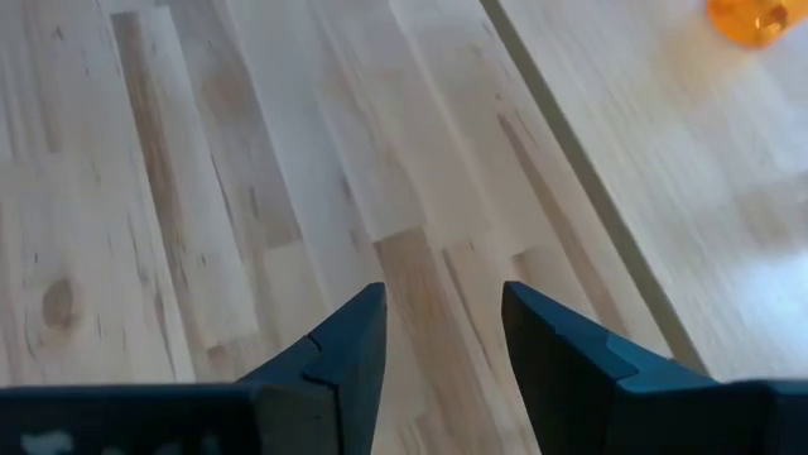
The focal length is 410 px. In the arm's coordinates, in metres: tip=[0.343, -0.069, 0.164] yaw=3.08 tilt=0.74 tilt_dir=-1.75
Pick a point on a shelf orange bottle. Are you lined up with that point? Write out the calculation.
Shelf orange bottle: at (750, 23)
Where the gripper would land, going straight down: (401, 352)
Gap right in the image ~ 0.154 m
Gap up in the image ~ 0.140 m
Image right, in the arm's axes = (cos(yaw), sin(yaw)) = (cos(3.08), sin(3.08)) = (-0.998, 0.062)
Image up, in the arm's axes = (-sin(yaw), cos(yaw)) = (-0.062, -0.998)
Move = gap right * image right + gap up * image up = 0.154 * (-0.998, 0.062) + 0.140 * (-0.062, -0.998) = (-0.162, -0.130) m
Goal = tip + move = (0.343, -0.069) + (-0.162, -0.130) = (0.181, -0.199) m
Distance to move = sqrt((-0.162)**2 + (-0.130)**2) = 0.208 m
Lined up (within 0.02 m)? 0.208 >= 0.02, so no
